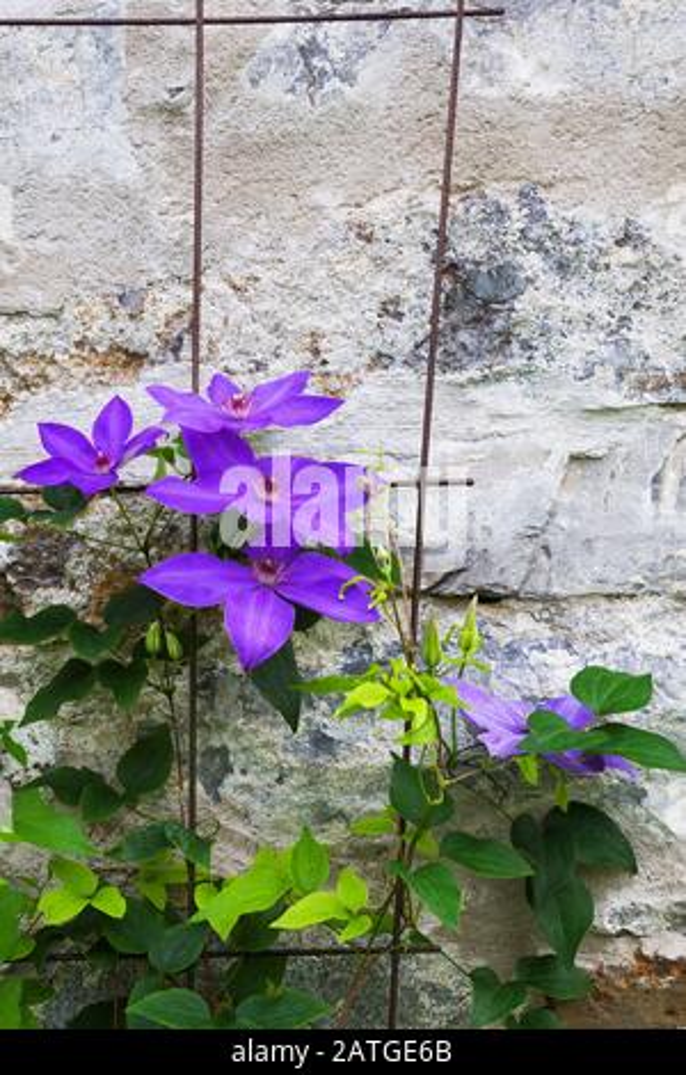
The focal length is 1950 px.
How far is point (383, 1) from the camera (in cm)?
125.7
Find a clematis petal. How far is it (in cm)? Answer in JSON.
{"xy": [195, 579], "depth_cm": 115.5}
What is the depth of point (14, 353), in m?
1.277
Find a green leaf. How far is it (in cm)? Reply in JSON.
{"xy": [556, 890], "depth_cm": 123.4}
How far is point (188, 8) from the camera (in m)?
1.262
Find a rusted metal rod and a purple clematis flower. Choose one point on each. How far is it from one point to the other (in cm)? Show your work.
Rusted metal rod: pixel (270, 954), depth ≈ 125.9 cm
Purple clematis flower: pixel (264, 593), depth ≈ 115.9 cm
Difference across the image ≈ 23.6 cm
Depth difference = 125.9 − 115.9 = 10.0 cm
Total distance = √(difference across the image² + depth difference²) = √(23.6² + 10.0²) = 25.6 cm
